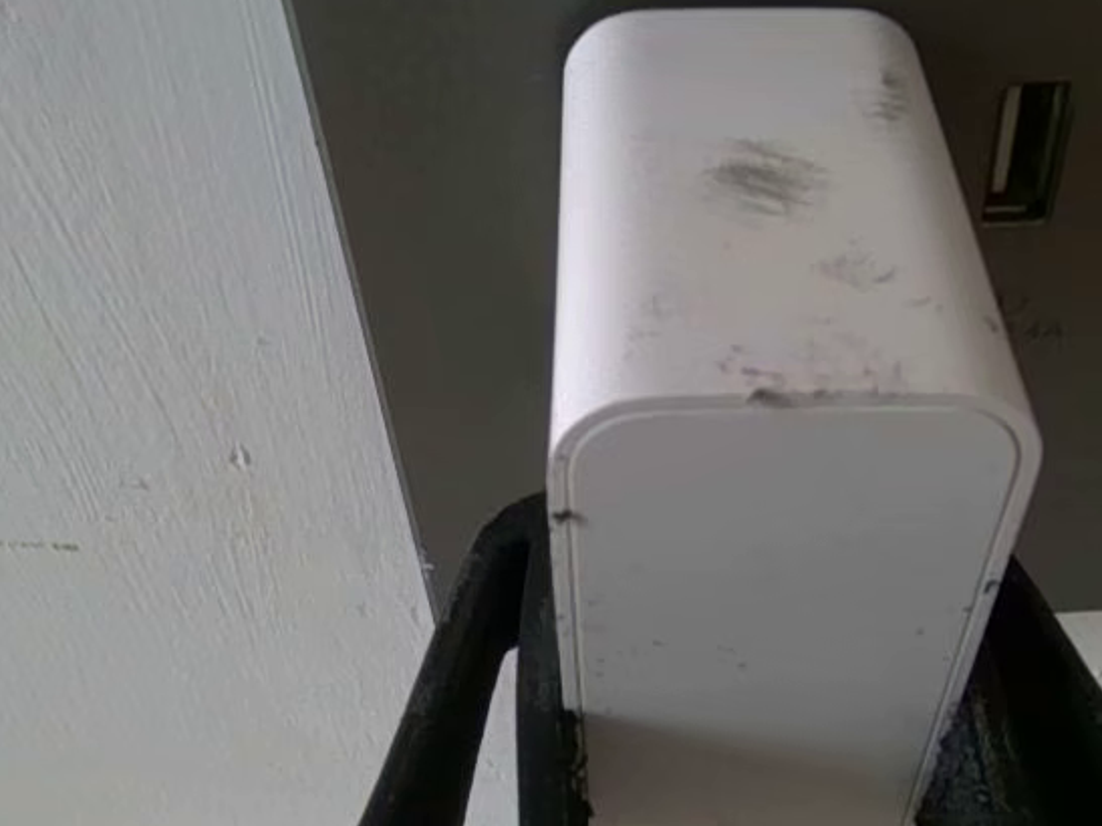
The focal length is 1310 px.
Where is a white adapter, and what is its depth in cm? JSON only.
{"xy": [794, 442], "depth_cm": 8.2}
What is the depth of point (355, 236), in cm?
12.4
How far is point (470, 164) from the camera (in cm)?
11.9
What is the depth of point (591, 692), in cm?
10.1
